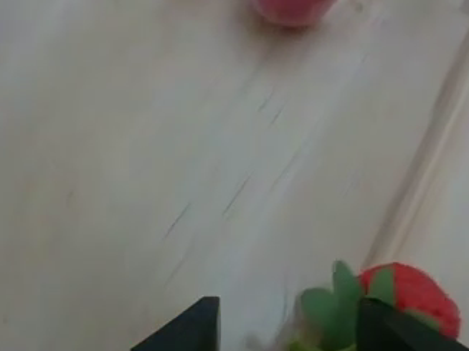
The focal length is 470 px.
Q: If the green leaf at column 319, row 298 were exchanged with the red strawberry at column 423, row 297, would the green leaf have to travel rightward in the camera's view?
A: Yes.
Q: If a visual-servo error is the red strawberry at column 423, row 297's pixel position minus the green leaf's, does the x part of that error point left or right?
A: Right.
